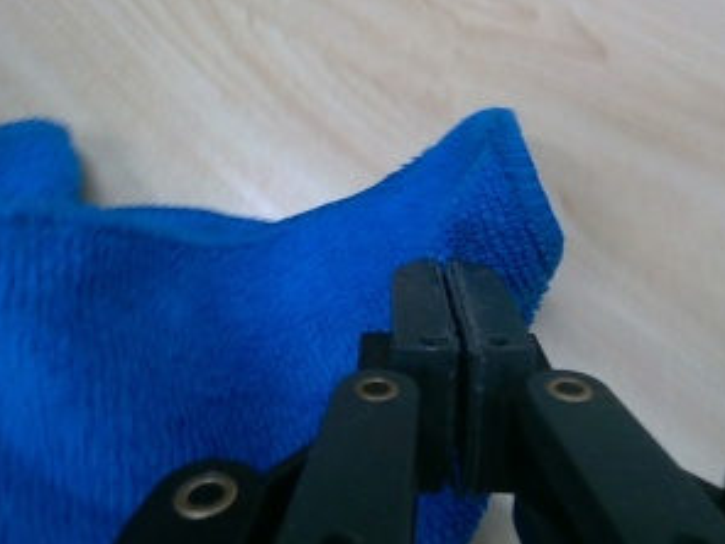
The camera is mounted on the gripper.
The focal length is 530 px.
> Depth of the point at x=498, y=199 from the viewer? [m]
Roughly 0.104 metres.
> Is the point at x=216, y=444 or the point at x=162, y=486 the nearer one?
The point at x=162, y=486.
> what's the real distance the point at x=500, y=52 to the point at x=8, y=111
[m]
Roughly 0.153 metres.
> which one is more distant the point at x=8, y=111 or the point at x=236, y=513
The point at x=8, y=111.
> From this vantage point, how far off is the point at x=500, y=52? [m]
Roughly 0.157 metres.
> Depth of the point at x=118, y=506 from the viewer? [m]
Roughly 0.095 metres.
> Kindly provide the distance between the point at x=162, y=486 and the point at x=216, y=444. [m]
Roughly 0.043 metres.
